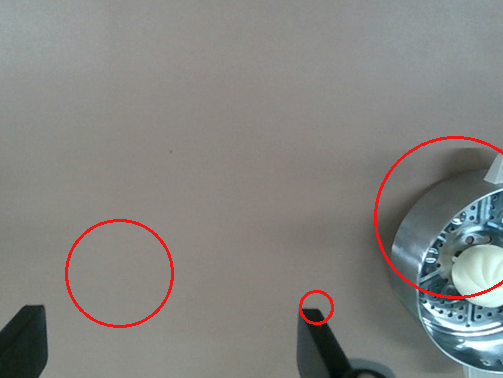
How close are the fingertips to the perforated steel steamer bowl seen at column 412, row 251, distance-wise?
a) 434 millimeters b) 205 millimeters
a
